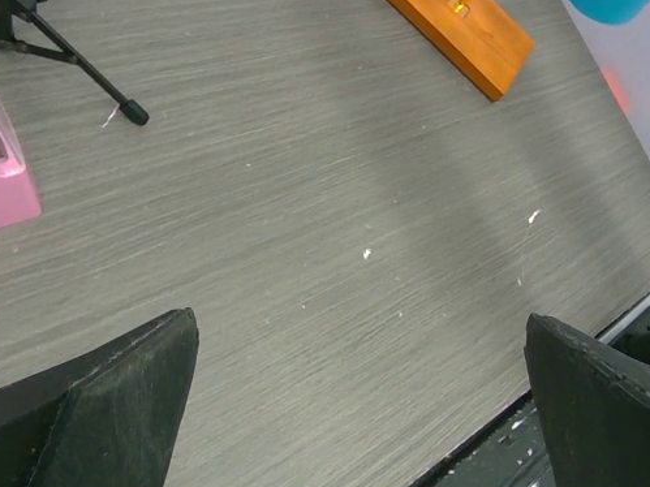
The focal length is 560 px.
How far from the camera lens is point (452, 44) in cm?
63.4

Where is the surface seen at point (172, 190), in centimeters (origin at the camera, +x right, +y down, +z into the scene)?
(-12.0, -4.2, 45.8)

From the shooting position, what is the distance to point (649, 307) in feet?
2.167

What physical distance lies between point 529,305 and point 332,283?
23.0 centimetres

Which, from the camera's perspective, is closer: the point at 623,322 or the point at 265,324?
the point at 265,324

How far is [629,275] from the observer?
67.0 centimetres

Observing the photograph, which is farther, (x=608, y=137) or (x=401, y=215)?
(x=608, y=137)

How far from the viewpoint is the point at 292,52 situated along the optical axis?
55.5cm

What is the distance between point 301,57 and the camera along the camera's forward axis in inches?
21.98

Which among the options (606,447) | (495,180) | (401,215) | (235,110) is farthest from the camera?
(495,180)

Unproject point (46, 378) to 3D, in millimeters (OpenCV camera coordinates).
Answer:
(-47, 23, 99)

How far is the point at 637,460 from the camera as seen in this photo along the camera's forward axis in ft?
0.269

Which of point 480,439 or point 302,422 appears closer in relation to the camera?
point 302,422

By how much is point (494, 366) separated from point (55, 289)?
38.7cm

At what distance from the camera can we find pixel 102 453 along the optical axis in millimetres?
99

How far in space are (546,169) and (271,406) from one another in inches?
17.37

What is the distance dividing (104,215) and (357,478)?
281mm

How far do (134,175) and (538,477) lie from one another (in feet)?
1.470

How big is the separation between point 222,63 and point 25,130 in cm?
17.5

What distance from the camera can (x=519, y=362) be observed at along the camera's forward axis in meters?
0.551

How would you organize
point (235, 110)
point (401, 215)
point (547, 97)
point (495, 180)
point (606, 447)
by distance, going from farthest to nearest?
point (547, 97) > point (495, 180) > point (401, 215) > point (235, 110) > point (606, 447)

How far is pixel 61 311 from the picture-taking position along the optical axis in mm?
398

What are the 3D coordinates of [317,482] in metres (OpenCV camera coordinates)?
(-0.005, 0.184, 0.431)
